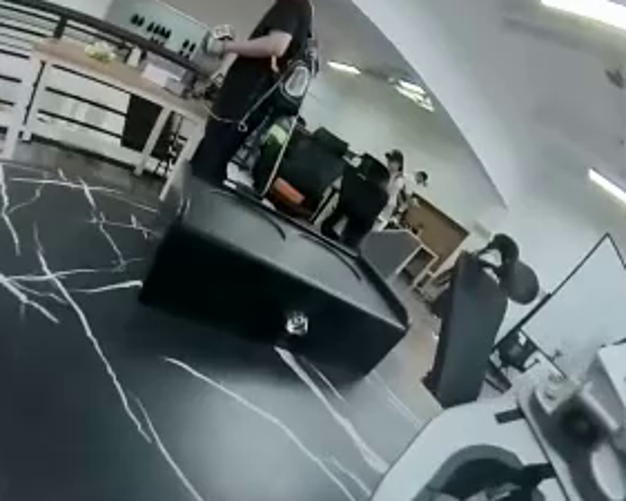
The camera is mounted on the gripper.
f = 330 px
which is nearer, the point at 370,145 or the point at 317,154
A) the point at 370,145 B) the point at 317,154

B

From where the camera sits, does the point at 47,315 lie nearer than the point at 344,337?
A) Yes B) No

A

Range to the point at 121,499?
A) 21.7 centimeters B) 10.1 centimeters

B

How far is the point at 226,112 from me, looking through this camera?
A) 181.3 centimeters B) 334.8 centimeters

A

does the camera sit more than 10 centimeters from the point at 228,372
A) Yes B) No

A

